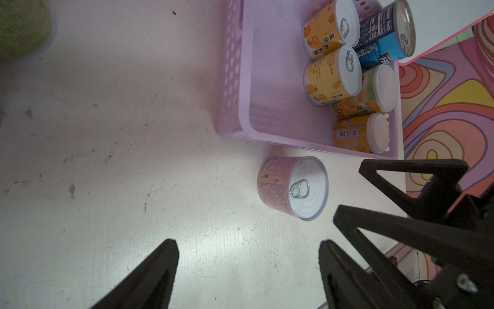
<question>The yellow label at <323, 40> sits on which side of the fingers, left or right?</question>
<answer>right</answer>
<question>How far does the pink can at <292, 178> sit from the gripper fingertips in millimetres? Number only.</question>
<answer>120</answer>
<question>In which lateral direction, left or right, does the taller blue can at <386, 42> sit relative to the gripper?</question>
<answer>right</answer>
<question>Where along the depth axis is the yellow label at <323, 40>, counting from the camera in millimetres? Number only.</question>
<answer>284</answer>
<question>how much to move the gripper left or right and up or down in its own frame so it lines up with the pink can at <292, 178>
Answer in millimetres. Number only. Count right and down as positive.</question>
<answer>[52, 29]</answer>
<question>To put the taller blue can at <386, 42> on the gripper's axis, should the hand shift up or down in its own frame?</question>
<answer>up</answer>
